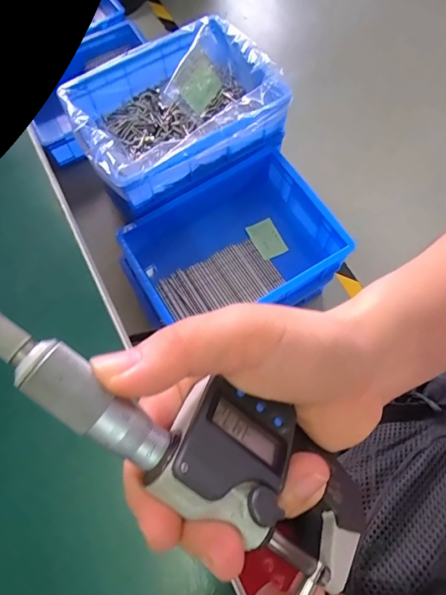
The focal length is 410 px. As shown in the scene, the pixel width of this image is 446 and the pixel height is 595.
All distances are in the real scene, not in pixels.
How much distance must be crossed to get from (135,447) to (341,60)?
1803 millimetres

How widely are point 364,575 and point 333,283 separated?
81.0cm

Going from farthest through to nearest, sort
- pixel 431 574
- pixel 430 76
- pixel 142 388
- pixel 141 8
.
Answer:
1. pixel 430 76
2. pixel 141 8
3. pixel 431 574
4. pixel 142 388

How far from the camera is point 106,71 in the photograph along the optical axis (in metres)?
0.832

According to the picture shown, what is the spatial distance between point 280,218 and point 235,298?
26.5 centimetres

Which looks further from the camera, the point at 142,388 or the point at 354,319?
the point at 354,319

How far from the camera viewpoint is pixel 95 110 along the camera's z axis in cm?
86.9

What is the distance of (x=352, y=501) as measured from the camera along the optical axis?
6.77 inches

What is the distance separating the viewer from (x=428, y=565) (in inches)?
10.37

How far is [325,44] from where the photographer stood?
1.556 meters

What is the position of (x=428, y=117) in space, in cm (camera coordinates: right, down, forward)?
(68.1, -59.8, 136.3)

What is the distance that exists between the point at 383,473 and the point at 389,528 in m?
0.041

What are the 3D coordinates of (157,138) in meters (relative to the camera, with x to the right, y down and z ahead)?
(-0.139, -0.337, 0.869)

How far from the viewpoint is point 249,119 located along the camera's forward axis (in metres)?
0.771

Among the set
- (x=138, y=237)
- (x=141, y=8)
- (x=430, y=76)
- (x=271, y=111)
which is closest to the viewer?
(x=271, y=111)

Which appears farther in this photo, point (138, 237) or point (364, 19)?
point (364, 19)

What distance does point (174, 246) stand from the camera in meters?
0.932

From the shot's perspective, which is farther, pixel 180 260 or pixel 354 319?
pixel 180 260

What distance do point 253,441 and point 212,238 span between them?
83.7 centimetres

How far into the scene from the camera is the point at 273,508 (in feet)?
0.446

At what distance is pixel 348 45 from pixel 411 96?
0.990 feet

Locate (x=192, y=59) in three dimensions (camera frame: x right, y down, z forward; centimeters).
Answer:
(-6.0, -47.5, 81.9)

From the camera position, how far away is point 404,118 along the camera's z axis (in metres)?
1.420
